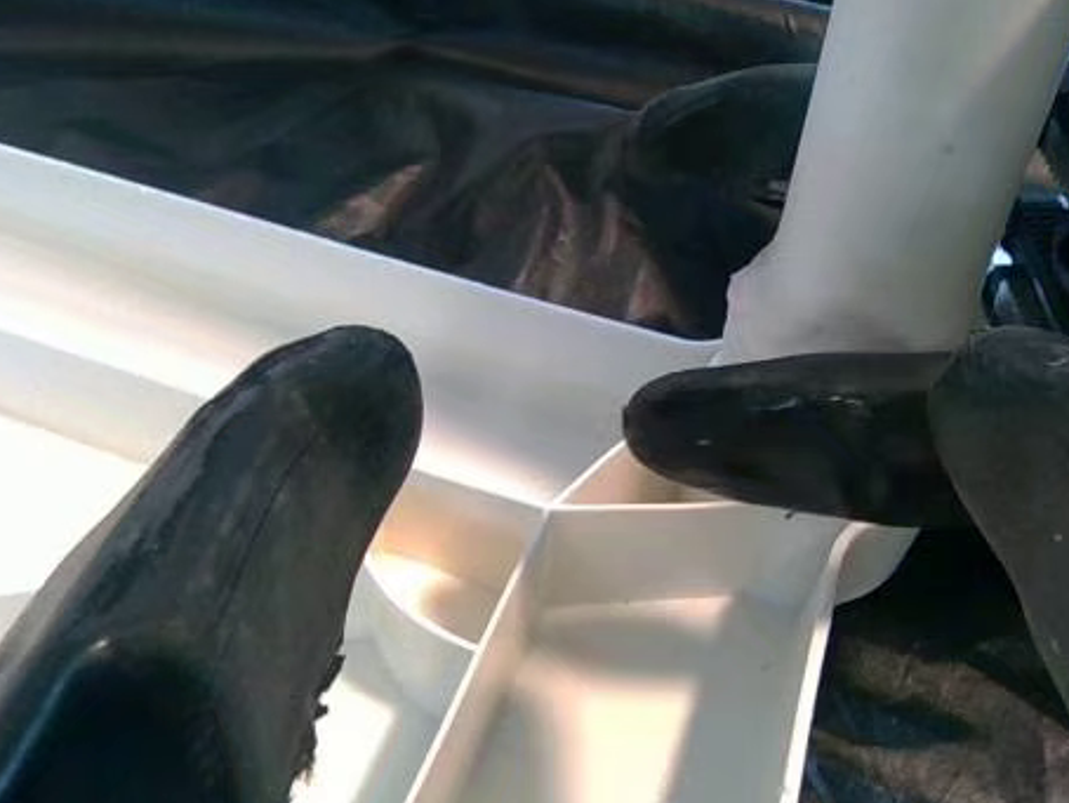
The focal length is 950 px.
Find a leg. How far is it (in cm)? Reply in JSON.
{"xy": [966, 67], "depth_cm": 12.8}
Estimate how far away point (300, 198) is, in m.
0.266
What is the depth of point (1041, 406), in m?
0.081
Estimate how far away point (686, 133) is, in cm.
18.2
